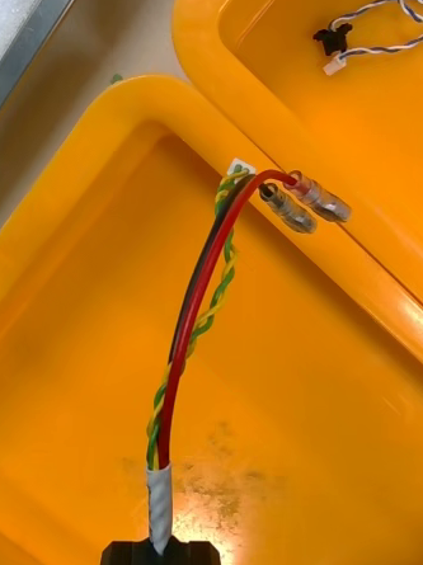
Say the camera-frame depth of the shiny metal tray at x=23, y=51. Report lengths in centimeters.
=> 19.8 cm from the camera.
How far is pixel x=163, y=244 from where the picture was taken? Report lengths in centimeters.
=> Depth: 25.0 cm.
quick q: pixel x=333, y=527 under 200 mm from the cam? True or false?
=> False.
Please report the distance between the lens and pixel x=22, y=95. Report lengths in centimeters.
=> Close to 23.5 cm.
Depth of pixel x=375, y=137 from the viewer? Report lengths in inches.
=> 9.2 in.
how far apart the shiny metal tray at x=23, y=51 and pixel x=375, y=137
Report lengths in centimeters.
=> Roughly 15.4 cm in a straight line.
